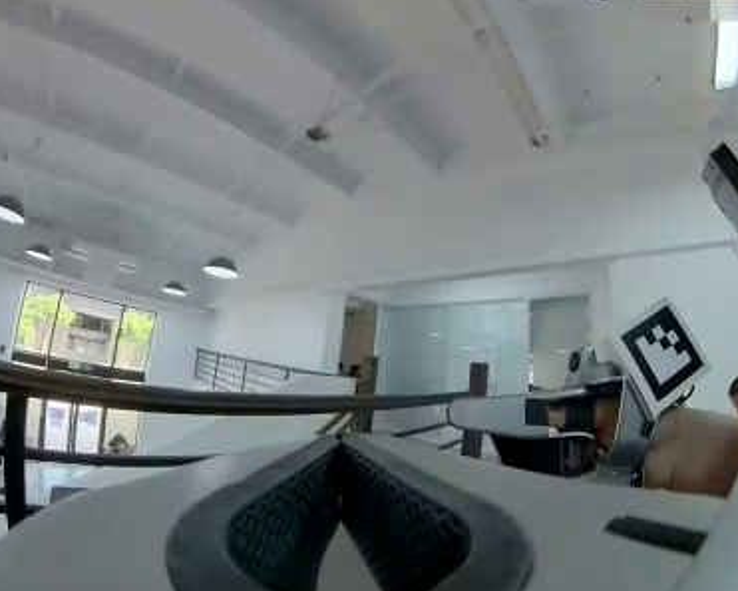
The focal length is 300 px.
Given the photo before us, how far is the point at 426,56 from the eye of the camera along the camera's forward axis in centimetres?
222.1

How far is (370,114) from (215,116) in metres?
1.778

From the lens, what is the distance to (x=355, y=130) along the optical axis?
3265mm

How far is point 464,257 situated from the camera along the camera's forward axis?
3.261 metres

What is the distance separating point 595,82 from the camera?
6.628ft

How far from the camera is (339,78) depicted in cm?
232.5

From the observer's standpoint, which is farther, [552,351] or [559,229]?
[552,351]

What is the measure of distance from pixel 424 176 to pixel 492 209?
109.4 centimetres

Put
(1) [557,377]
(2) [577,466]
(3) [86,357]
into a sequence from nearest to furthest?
(2) [577,466]
(1) [557,377]
(3) [86,357]

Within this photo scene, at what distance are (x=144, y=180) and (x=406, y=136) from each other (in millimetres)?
4263

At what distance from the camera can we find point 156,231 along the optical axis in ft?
17.515

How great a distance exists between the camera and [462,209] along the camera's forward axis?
337.4cm

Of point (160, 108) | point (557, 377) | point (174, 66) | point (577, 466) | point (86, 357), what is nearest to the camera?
point (577, 466)

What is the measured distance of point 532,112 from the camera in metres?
2.384

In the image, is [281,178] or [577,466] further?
[281,178]

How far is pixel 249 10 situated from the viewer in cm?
164.8

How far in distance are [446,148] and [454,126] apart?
37.8cm

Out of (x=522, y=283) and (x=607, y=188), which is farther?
(x=522, y=283)

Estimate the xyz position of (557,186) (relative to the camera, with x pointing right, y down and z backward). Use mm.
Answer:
(1962, -1107, -2756)

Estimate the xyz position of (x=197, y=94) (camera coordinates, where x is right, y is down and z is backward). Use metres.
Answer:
(-1.867, -2.246, -2.639)

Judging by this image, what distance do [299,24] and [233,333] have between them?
5.816 meters

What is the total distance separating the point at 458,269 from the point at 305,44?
8.721 feet

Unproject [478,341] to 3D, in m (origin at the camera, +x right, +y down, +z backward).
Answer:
(1.839, 0.771, -4.928)
